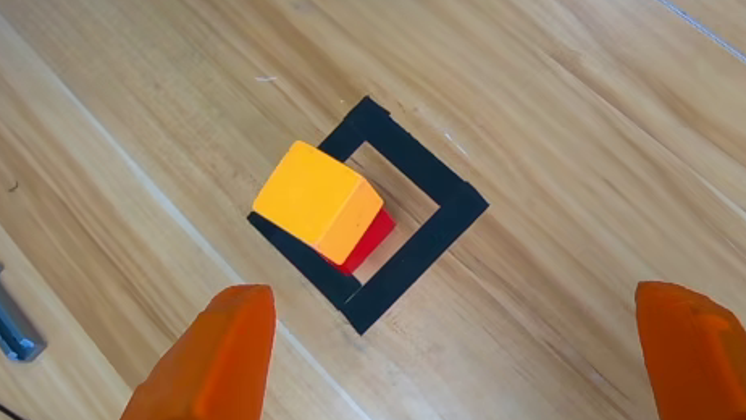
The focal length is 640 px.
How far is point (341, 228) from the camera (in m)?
0.292
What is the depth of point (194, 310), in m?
0.371
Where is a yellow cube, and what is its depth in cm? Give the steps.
Pixel: (314, 196)
Edge pixels: (275, 171), (365, 230)
Span in the image = √((365 - 275)² + (230 - 171)²) = 108 px
Actual span ≈ 5.2 cm
Distance from the camera = focal length · actual span / span in the image = 640 · 5.2 / 108 = 30.8 cm
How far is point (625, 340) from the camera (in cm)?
32.8
